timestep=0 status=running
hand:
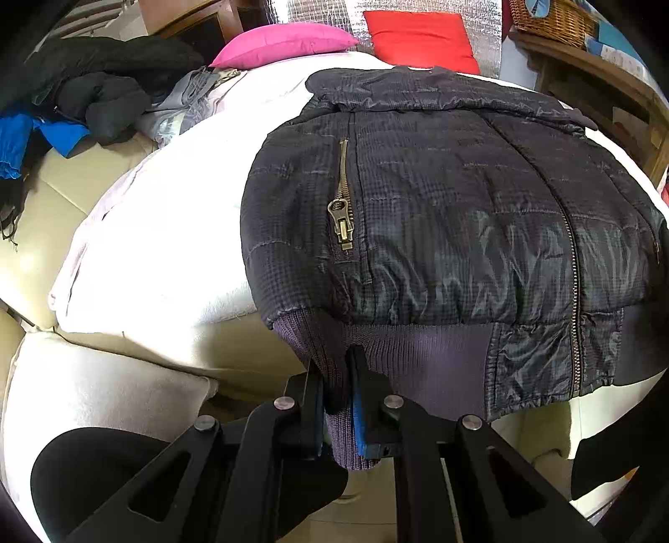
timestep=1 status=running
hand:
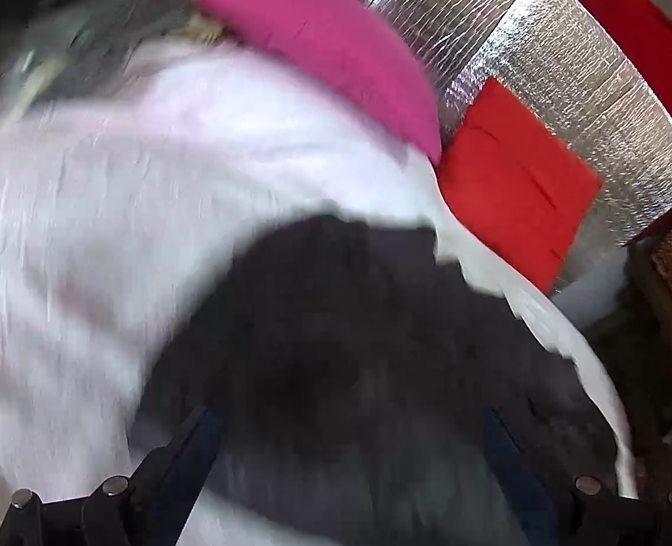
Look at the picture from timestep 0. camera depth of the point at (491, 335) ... 6.6 in
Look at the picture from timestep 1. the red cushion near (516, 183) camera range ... 28.2 in
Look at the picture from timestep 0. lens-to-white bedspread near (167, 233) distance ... 8.8 in
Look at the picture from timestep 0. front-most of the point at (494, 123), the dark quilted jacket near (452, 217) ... The dark quilted jacket near (452, 217)
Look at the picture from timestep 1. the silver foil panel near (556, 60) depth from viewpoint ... 25.4 in
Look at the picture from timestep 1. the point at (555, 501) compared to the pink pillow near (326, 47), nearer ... The point at (555, 501)
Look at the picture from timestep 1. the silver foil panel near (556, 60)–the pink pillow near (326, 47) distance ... 24.9 in
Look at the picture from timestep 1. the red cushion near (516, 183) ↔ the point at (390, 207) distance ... 16.4 in
